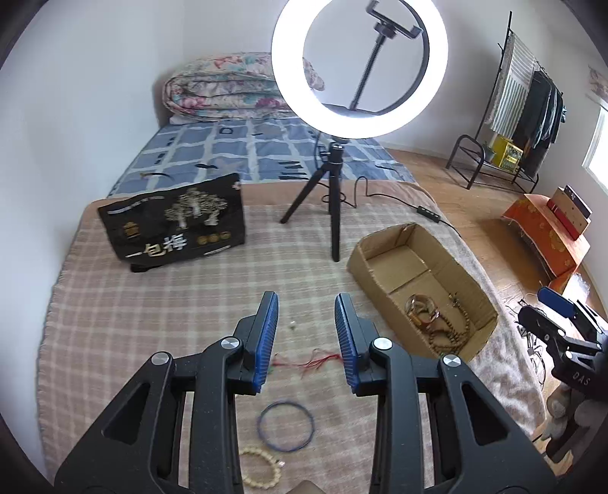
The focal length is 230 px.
Input: Which is nearer in depth, the spot at pixel (277, 115) or the spot at pixel (154, 334)?
Output: I'd say the spot at pixel (154, 334).
Input: depth of the spot at pixel (246, 331)
I need it in inches.
Output: That's 3.5 inches.
Input: Could you figure out which of the spot at pixel (204, 115) and the spot at pixel (148, 340) is farther away?
Output: The spot at pixel (204, 115) is the more distant one.
Input: What is the true 3D distance from the spot at pixel (148, 340) to the spot at pixel (154, 334), in inches?
Output: About 0.5 inches apart.
Input: Which is closest to the camera between the spot at pixel (302, 429) and the spot at pixel (197, 260)?
Output: The spot at pixel (302, 429), I think.
